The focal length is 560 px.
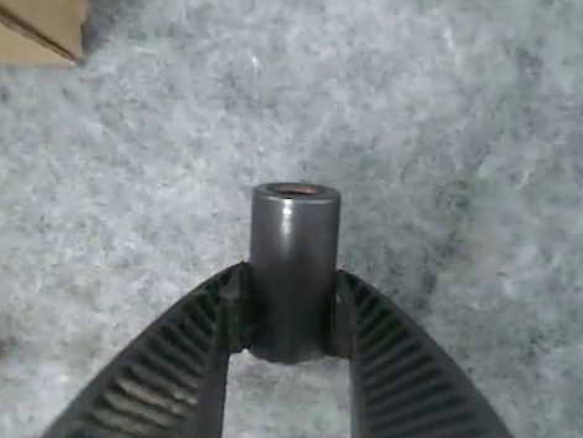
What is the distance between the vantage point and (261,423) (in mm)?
139

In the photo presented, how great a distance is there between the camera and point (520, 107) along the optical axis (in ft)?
0.444

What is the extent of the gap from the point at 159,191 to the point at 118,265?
0.021 metres

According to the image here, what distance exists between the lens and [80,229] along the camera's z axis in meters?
0.141

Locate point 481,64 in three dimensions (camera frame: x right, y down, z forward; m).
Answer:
(0.047, -0.039, 0.136)

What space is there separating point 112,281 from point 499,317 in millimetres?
95

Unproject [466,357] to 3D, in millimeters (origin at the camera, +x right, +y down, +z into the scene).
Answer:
(43, 34, 136)

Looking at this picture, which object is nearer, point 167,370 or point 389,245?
point 167,370

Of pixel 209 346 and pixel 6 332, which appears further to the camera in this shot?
pixel 6 332

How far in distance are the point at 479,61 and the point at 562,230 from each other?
0.153 ft

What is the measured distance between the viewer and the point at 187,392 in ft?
0.299

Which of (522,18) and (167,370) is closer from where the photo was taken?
(167,370)

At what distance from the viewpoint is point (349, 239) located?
13.8 centimetres

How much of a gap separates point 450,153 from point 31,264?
0.106 meters

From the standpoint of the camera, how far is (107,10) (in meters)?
0.140

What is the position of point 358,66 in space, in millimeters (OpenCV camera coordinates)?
(17, -38, 138)

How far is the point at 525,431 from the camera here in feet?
0.445

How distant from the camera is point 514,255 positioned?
0.135 m

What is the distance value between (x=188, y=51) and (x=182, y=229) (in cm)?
4.4

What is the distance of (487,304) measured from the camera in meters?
0.136

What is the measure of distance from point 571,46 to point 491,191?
4.1 cm
